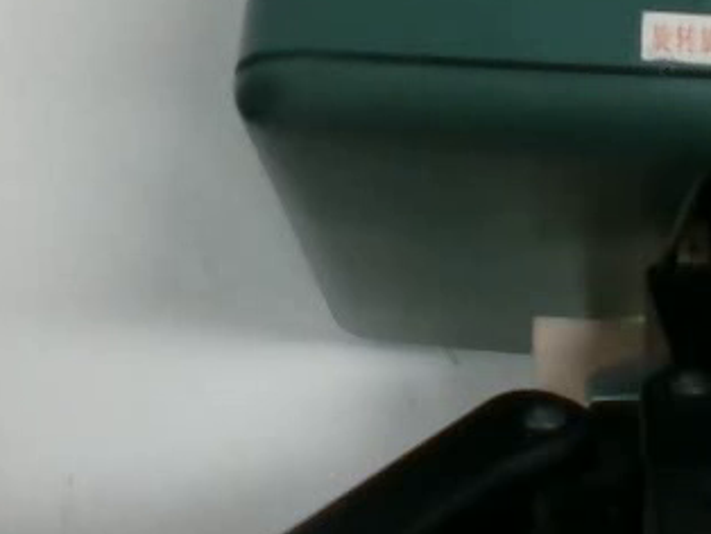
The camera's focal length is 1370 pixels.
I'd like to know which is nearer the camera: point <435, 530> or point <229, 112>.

point <435, 530>

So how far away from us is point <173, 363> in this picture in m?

0.318

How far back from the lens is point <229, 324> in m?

0.319

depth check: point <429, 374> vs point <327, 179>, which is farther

point <429, 374>

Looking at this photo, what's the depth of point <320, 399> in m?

0.313

